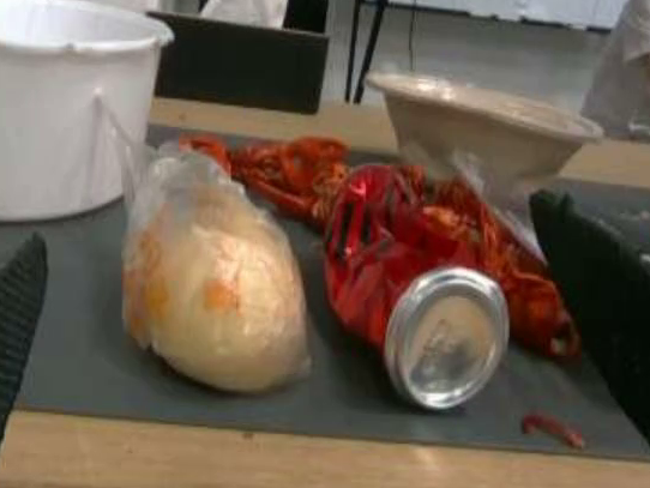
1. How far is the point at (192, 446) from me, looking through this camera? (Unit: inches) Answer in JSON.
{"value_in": 9.1}
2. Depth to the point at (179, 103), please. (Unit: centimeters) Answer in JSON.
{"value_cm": 67.2}
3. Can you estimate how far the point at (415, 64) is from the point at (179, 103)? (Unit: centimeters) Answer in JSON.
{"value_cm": 211.3}
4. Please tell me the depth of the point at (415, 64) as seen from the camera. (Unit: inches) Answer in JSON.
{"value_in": 104.4}
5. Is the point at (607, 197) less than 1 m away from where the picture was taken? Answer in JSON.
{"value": true}
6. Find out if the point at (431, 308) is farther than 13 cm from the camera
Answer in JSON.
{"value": true}
